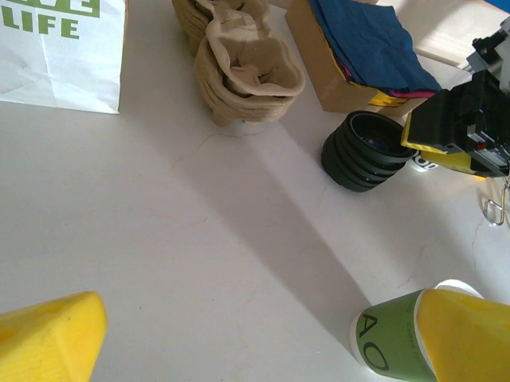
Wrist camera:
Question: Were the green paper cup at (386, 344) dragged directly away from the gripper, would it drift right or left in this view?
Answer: right

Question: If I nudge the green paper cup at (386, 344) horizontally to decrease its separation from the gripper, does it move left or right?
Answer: left

